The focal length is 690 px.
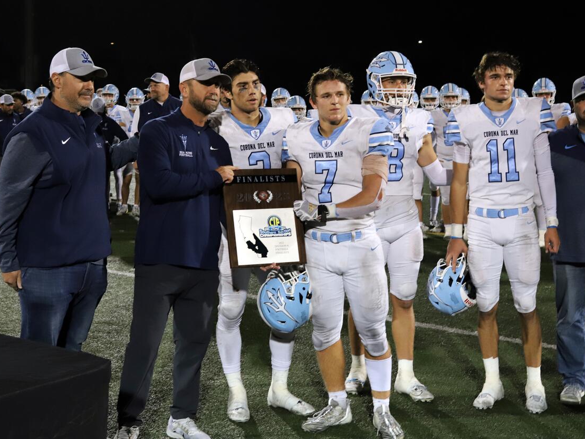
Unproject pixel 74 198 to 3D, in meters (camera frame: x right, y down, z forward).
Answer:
(-0.92, -0.09, 2.94)

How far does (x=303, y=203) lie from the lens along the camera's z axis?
10.5 ft

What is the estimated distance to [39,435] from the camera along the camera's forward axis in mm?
1662

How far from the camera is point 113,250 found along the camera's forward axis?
806 centimetres

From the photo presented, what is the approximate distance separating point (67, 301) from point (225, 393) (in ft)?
4.10

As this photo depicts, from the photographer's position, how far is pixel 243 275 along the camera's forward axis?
361 cm

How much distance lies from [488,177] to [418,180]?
1790 mm

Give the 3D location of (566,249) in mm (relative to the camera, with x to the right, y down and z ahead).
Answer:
(1431, 159, 3594)

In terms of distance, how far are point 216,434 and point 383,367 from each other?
0.87 m

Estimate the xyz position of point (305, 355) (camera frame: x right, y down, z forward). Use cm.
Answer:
(9, 89, 448)

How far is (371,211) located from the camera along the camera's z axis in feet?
10.4

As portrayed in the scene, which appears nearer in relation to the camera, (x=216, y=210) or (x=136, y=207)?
(x=216, y=210)

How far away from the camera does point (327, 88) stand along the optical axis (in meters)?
3.20

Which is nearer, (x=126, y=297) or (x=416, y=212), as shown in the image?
(x=416, y=212)

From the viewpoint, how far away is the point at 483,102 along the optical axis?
381 centimetres

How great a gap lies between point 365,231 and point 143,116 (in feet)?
16.0

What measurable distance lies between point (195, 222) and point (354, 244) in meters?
0.74

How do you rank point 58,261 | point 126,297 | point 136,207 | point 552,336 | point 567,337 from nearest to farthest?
1. point 58,261
2. point 567,337
3. point 552,336
4. point 126,297
5. point 136,207

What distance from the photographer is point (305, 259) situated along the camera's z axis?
3.21 metres

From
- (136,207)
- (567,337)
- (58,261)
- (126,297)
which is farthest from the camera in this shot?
(136,207)

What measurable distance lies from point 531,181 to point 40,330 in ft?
8.20

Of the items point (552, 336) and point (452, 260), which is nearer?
point (452, 260)

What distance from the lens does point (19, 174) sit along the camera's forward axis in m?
2.79
